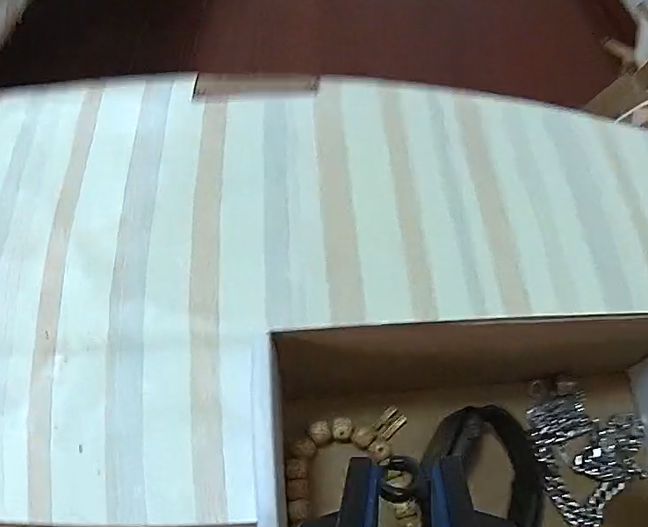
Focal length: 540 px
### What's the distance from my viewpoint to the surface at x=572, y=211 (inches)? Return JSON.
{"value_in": 10.9}

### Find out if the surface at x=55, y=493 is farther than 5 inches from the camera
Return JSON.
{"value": true}

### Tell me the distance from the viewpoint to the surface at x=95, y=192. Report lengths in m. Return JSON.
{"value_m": 0.268}

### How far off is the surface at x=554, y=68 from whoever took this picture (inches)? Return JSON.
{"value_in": 40.5}

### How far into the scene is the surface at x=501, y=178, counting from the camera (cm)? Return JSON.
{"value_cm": 28.4}

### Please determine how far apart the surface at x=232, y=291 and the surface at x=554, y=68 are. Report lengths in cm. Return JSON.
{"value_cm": 103.9}

